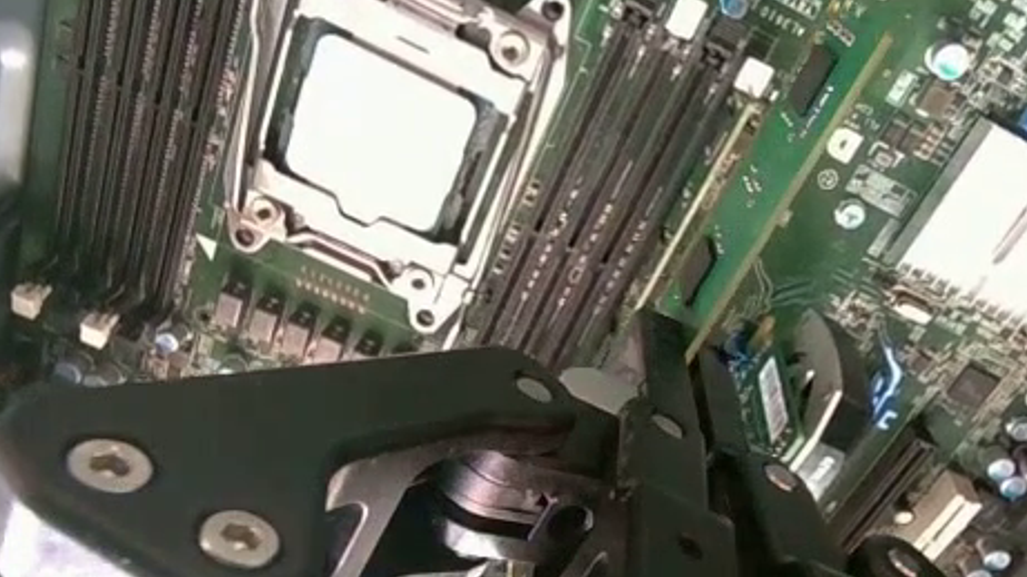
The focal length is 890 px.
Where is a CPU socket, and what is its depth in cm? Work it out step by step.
Location: (399, 99)
Opposite edges: (244, 83), (526, 173)
Size in pixels = sqrt((526 - 244)^2 + (173 - 83)^2) = 296 px
True size ≈ 7.7 cm
Depth = focal length * true size / size in pixels = 890 * 7.7 / 296 = 23.2 cm
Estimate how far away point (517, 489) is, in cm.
11.4
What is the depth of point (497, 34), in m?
0.216
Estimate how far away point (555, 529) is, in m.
0.118
